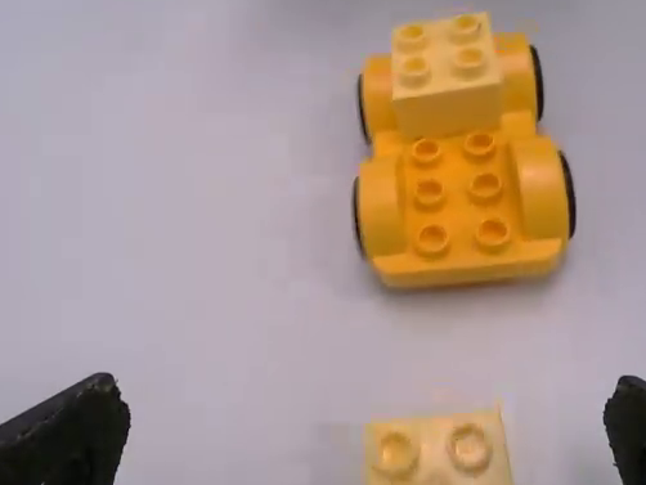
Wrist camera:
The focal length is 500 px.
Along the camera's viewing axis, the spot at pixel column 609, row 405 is 4 inches out.
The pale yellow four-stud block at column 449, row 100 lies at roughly 6 inches from the camera.
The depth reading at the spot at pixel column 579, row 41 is 7 inches.
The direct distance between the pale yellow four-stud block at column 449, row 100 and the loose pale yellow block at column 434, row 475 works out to 4 inches.
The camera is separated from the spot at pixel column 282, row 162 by 8 inches.
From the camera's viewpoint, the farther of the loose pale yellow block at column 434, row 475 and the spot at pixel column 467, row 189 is the spot at pixel column 467, row 189.
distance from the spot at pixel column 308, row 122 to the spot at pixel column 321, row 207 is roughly 2 inches
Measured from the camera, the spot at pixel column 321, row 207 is 7 inches away.
